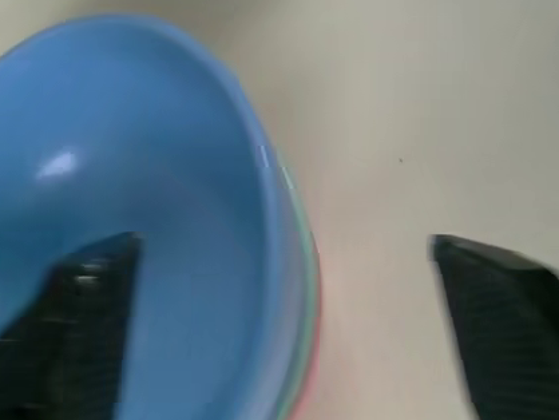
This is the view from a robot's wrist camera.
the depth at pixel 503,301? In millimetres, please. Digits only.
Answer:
81
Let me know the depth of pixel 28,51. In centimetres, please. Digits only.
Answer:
14.3
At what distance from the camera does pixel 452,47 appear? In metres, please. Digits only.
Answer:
0.205
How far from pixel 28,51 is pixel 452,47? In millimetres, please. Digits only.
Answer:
150
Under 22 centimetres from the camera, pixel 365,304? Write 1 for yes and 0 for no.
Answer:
1
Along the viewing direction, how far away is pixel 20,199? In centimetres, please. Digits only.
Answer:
17.7
